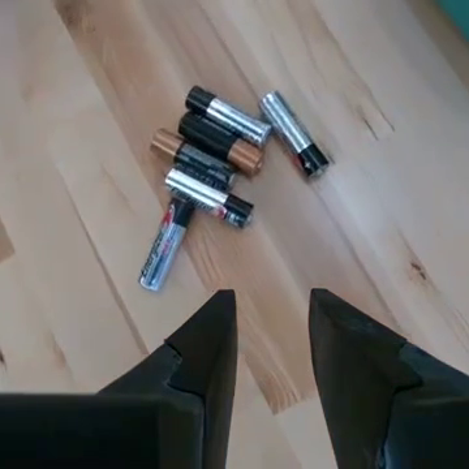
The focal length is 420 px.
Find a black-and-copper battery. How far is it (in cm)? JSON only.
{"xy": [211, 170], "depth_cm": 22.1}
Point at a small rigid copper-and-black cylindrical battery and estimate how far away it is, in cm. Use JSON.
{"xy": [205, 134], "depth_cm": 22.4}
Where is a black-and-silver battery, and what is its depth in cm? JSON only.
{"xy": [312, 160], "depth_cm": 21.7}
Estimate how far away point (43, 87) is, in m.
0.253
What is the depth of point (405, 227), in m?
0.220
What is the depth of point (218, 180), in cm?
22.2
